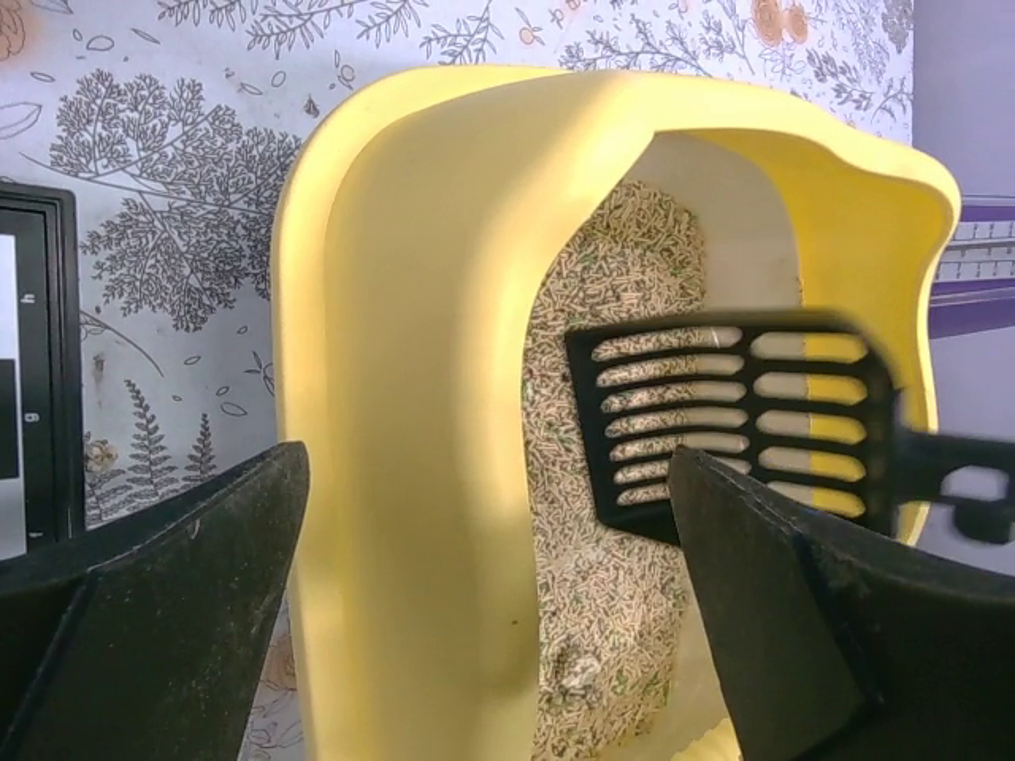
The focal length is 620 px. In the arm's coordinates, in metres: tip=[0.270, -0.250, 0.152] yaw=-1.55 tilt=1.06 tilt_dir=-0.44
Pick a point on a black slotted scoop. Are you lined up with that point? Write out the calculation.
Black slotted scoop: at (723, 384)
Spot straight below the gripper: (489, 461)
Offset right in the picture ≈ 0.117 m
Offset up in the picture ≈ 0.021 m
Picture right, in the arm's axes = (cos(yaw), sin(yaw)) = (cos(-1.55), sin(-1.55)) = (0.021, -1.000)
Picture up, in the arm's axes = (-sin(yaw), cos(yaw)) = (1.000, 0.021)
Move = offset right × picture right + offset up × picture up = 0.117 × (0.021, -1.000) + 0.021 × (1.000, 0.021) = (0.023, -0.117) m
Target = tip + move = (0.270, -0.250) + (0.023, -0.117) = (0.293, -0.367) m
Length of the move = √(0.023² + (-0.117)²) = 0.119 m
Lined up (within 0.02 m)? 0.119 ≥ 0.02, so no
